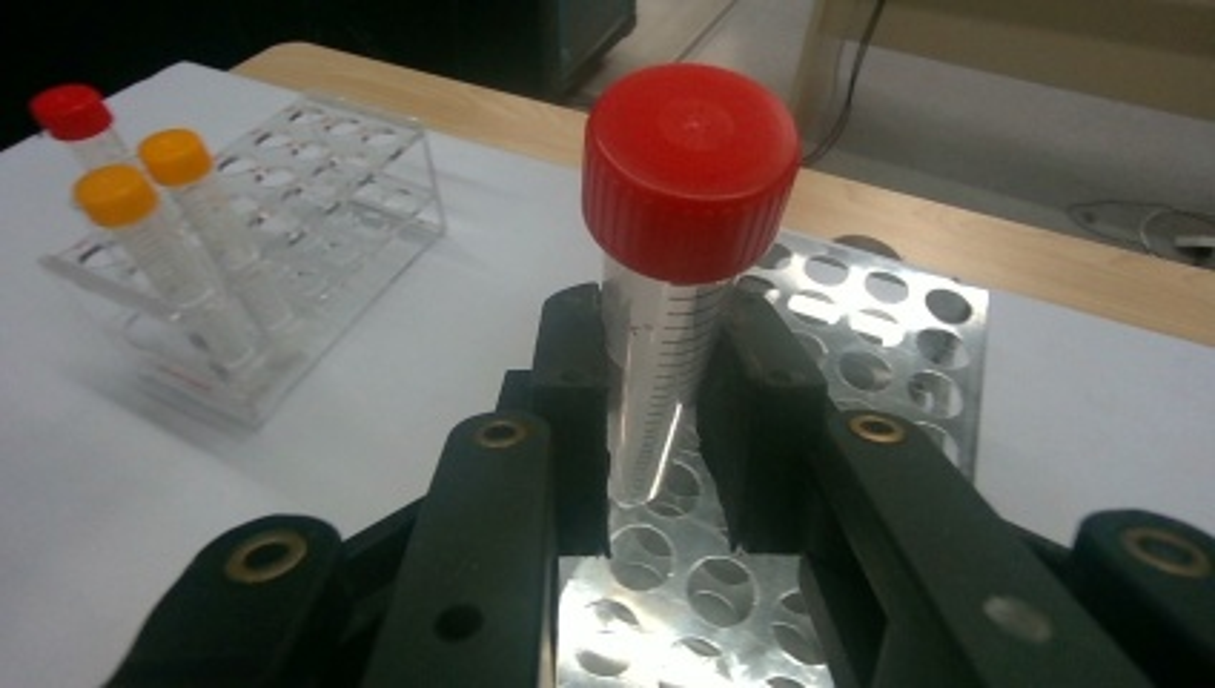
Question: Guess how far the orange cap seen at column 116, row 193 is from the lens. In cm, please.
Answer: 20.1 cm

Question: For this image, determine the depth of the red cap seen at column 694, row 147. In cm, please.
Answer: 5.4 cm

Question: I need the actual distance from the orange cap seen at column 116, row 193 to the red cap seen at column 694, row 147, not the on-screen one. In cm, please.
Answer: 22.5 cm

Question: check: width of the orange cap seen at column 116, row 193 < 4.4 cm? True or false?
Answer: true

